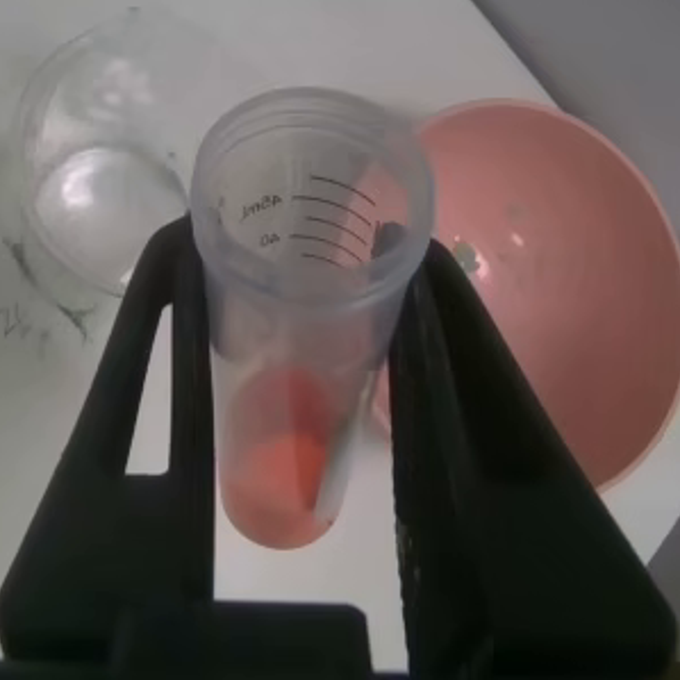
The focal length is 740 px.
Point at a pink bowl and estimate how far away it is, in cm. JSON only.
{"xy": [553, 228], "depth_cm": 32.3}
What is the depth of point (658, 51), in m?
0.315
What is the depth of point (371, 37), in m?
0.348
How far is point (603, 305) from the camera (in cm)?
31.4
